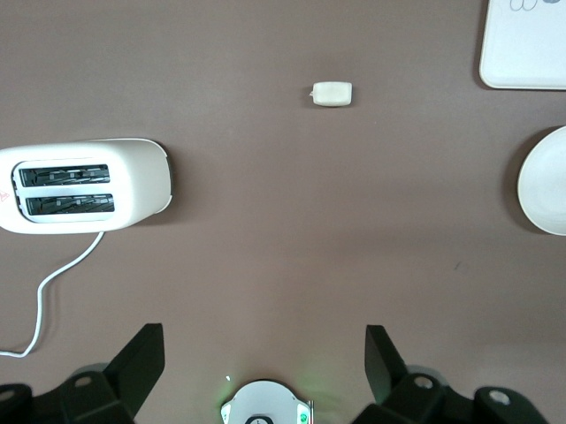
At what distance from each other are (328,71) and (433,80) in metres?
0.183

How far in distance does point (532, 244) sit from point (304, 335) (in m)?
0.474

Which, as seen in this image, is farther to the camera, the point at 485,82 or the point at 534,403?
the point at 534,403

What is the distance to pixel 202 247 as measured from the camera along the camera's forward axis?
0.660m

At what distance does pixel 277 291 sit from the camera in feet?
2.217

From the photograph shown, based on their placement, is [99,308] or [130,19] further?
[99,308]

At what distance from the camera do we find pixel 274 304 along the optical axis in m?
0.681

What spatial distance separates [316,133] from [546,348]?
25.08 inches

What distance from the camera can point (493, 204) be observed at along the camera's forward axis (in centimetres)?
63.2

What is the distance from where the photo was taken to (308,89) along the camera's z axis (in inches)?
23.46

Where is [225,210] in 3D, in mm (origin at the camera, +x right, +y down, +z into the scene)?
(-112, -10, 644)

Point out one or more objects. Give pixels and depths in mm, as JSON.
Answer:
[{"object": "plate", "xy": [547, 183], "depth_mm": 613}, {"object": "cream toaster", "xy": [85, 185], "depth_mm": 487}]

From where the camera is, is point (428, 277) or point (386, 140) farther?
point (428, 277)

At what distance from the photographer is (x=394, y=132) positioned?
0.608 m

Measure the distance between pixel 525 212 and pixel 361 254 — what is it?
0.303 m

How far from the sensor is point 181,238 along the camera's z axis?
657 mm

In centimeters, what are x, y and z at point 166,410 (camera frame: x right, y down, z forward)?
(-25.9, 42.3, 73.9)

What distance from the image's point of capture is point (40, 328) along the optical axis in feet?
2.299
